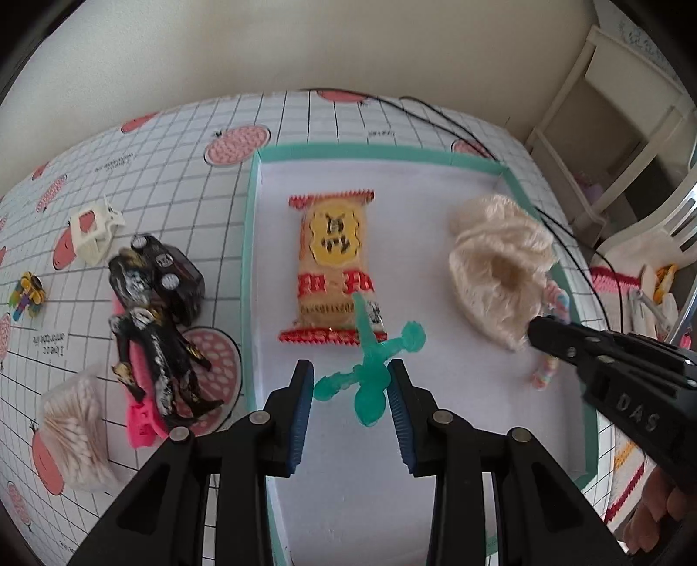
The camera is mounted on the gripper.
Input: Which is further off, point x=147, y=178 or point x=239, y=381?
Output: point x=147, y=178
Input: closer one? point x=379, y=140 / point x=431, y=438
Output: point x=431, y=438
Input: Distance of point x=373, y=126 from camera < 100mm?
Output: No.
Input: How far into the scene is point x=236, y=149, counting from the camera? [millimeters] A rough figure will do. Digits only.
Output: 208
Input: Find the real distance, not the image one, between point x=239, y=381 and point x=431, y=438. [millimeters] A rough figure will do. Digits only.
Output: 111
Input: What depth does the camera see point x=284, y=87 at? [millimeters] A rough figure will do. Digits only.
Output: 305
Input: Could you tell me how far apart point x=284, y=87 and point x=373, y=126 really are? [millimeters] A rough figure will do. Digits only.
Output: 196
